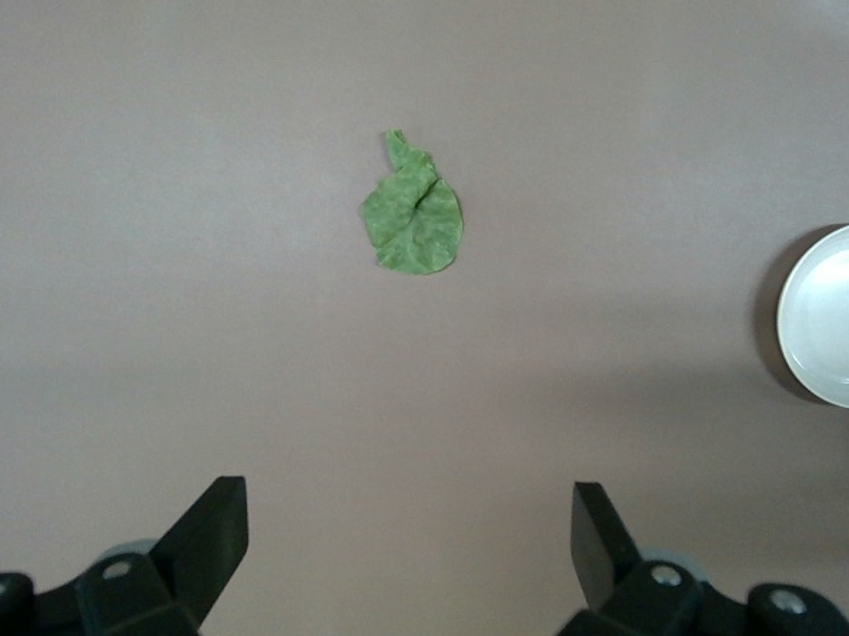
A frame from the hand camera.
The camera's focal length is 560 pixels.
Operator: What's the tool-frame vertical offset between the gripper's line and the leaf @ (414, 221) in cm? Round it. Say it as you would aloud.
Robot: Up by eleven centimetres
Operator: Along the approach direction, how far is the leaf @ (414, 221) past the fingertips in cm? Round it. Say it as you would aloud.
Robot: Forty-two centimetres
